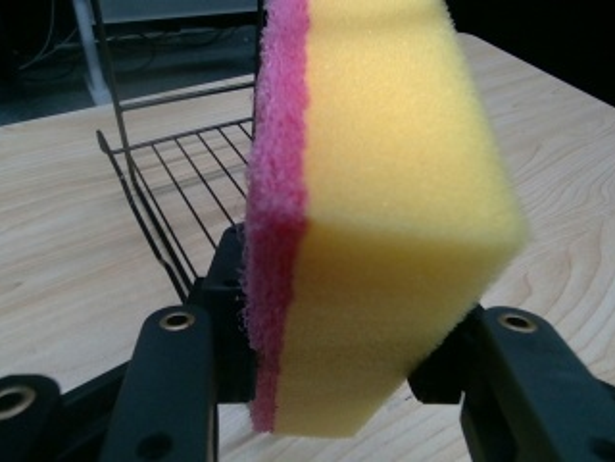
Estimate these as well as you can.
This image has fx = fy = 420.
more remote of point (179,228) and point (4,129): point (4,129)
point (442,364) camera range (meters): 0.08
estimated depth of point (95,293) (meters): 0.25
distance between point (600,295) and point (396,412) (meters): 0.18
closer to viewer point (610,364) vs point (396,412): point (396,412)
point (600,295) distance from lens (meters): 0.30
3D dist point (179,228) to point (610,364) (meters): 0.29
